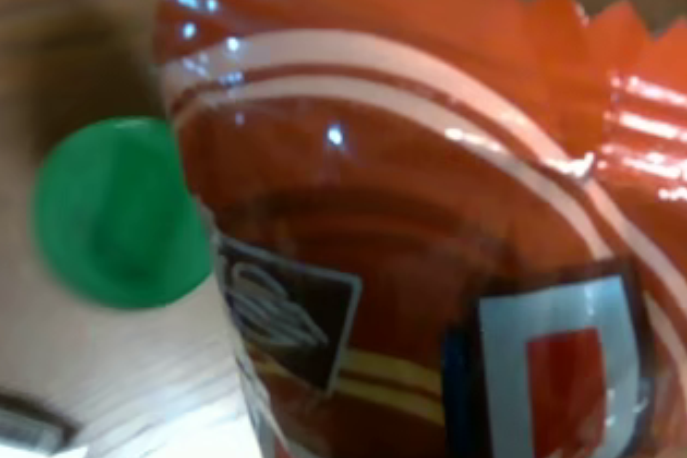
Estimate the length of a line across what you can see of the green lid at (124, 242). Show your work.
True size ≈ 6.3 cm
Edges: (84, 130), (147, 306)
Size in pixels = √((147 − 84)² + (306 − 130)²) = 187 px
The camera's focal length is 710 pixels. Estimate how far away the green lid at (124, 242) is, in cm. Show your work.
Distance from the camera = focal length × true size ÷ size in pixels = 710 × 6.3 ÷ 187 = 23.9 cm
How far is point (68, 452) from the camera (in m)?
0.297
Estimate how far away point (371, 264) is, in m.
0.064
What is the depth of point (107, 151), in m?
0.234
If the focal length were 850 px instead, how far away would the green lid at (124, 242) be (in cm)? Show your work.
Distance from the camera = focal length × true size ÷ size in pixels = 850 × 6.3 ÷ 187 = 28.6 cm
